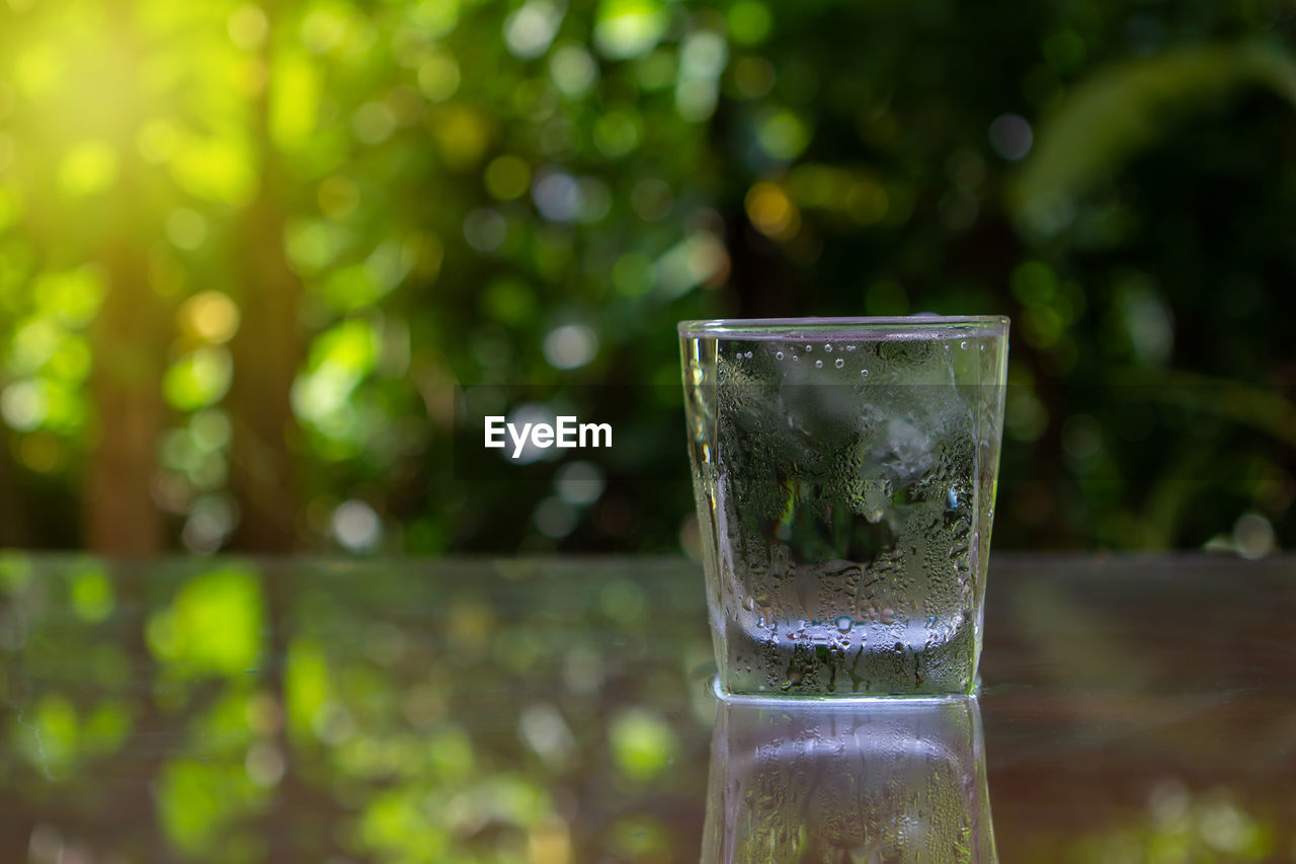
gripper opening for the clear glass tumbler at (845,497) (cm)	9
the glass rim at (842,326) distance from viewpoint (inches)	19
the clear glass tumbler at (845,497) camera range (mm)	482
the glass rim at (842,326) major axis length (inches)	3
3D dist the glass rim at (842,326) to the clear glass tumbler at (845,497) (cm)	4
